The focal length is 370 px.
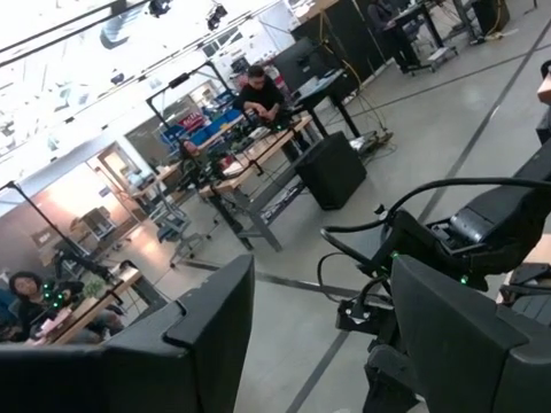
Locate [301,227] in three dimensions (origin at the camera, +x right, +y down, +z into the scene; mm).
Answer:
(271, 219, 3831)

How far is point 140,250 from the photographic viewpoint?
15.810 ft

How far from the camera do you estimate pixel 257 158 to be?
352.4cm

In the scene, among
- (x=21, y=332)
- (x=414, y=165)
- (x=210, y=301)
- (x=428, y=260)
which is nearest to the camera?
(x=210, y=301)

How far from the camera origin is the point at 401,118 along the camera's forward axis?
15.646ft

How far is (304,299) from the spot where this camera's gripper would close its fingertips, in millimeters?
2741

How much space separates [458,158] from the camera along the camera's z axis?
310.3 cm

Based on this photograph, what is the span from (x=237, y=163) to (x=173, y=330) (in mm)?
3664

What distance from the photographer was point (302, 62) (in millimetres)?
4369

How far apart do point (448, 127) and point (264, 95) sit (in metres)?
1.93

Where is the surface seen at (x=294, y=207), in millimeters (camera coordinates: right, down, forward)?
(230, 7, 4405)

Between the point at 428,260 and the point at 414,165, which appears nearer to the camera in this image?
the point at 428,260

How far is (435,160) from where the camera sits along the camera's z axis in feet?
10.95

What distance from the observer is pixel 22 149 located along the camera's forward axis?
402.3cm

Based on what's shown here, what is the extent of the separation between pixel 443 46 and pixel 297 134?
11.172 ft

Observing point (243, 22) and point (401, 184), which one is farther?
point (243, 22)

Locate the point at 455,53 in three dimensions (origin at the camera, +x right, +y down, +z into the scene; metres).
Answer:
(2.796, -2.386, 5.609)

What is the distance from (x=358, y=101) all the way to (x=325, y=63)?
49.34 inches

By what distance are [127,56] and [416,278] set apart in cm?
505.1

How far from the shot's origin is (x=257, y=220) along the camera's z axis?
3563 mm

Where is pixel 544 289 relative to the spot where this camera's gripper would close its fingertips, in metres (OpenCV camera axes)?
(0.504, 0.141, 0.573)

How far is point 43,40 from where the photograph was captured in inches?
93.28

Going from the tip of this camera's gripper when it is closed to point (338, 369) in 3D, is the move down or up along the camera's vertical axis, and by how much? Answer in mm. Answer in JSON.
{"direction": "down", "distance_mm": 879}

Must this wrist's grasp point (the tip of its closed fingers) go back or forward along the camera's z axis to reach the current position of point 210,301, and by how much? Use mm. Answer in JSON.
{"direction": "back", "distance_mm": 35}

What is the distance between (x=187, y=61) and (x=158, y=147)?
115.8 cm

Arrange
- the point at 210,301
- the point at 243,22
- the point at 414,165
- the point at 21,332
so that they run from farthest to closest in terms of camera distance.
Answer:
the point at 243,22, the point at 414,165, the point at 21,332, the point at 210,301

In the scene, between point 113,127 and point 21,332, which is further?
point 113,127
